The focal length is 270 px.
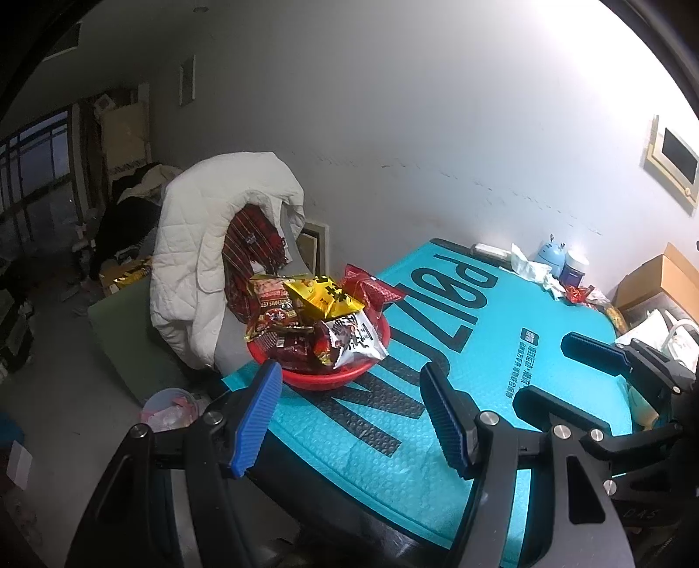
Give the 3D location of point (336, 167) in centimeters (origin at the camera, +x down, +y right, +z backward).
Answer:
(-46.9, -4.5, -90.5)

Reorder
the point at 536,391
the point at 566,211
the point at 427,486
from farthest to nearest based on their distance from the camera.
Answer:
the point at 566,211 → the point at 427,486 → the point at 536,391

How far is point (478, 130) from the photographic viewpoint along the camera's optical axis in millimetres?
568

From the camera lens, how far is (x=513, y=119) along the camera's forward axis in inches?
19.35

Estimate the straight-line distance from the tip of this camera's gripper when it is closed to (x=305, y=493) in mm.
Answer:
183

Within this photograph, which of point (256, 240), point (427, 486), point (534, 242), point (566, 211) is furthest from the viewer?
point (256, 240)

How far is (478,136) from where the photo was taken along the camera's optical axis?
1.893 ft

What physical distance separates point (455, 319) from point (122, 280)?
1062 millimetres

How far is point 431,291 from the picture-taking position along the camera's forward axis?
511mm

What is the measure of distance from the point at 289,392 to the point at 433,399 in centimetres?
24.9

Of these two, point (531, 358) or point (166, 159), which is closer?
point (531, 358)

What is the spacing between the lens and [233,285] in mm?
802

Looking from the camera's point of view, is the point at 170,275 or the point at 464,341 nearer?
the point at 464,341

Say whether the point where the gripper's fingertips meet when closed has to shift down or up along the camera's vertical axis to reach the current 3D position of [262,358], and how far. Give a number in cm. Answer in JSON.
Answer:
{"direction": "down", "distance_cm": 3.4}

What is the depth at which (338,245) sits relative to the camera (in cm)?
106.7

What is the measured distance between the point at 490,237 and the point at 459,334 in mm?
433

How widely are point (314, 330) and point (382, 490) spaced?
0.191 meters

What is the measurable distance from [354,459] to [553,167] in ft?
2.528

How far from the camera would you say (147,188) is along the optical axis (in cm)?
152.9

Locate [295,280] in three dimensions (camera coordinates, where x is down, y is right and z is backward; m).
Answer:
(-0.019, -0.064, -0.316)

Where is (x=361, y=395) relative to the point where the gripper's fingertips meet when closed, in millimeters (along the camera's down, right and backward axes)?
(86, 16, -182)

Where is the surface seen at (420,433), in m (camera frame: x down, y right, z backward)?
(0.156, 0.082, -0.268)

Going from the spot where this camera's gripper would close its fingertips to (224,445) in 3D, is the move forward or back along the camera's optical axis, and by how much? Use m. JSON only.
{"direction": "back", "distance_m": 0.066}

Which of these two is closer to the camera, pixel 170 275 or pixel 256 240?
pixel 170 275

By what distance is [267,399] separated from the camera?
3.81 inches

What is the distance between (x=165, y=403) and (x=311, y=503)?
88.0 cm

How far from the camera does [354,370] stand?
275 mm
